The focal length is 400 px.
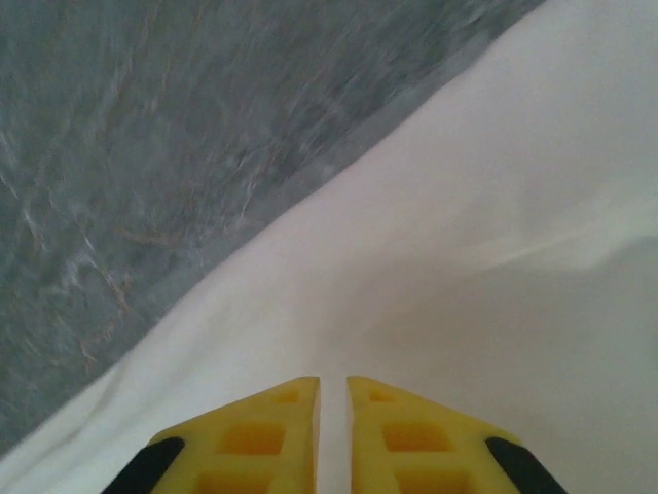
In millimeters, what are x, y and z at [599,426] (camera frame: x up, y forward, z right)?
(-51, 112, 75)

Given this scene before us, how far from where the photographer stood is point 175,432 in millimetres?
67

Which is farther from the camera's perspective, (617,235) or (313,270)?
(313,270)

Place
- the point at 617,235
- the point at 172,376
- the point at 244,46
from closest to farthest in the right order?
the point at 617,235
the point at 244,46
the point at 172,376

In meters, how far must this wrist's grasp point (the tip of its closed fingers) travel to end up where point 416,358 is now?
0.040

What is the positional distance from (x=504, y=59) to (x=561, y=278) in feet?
0.202

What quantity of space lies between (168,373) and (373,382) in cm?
9.5

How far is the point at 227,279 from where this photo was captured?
138mm

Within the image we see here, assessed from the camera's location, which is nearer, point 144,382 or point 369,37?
point 369,37

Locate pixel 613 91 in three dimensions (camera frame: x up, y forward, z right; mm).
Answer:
(39, 101, 71)

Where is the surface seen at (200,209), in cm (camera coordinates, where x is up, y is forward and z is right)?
(1.2, 13.9, -4.6)

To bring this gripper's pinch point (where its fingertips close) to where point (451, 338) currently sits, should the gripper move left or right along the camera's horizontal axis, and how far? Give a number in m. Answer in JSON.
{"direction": "right", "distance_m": 0.035}

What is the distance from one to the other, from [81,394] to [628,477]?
0.194 m

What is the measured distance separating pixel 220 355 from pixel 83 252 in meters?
0.069

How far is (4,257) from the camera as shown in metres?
0.168

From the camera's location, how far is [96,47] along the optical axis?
0.468ft

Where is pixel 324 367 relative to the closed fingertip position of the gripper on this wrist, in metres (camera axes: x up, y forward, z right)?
(-0.006, 0.039, -0.003)

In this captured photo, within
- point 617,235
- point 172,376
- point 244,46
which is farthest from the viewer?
point 172,376

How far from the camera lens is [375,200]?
0.121 m

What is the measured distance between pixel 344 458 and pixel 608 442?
0.256 feet

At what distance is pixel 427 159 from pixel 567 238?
0.044m

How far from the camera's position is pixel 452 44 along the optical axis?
0.362ft

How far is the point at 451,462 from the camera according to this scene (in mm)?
59

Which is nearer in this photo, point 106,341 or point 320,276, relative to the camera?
point 320,276

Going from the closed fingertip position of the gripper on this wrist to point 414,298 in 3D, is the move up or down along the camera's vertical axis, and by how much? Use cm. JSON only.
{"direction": "up", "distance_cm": 1.8}

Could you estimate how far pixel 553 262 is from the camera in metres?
0.110

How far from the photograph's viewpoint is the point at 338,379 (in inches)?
5.18
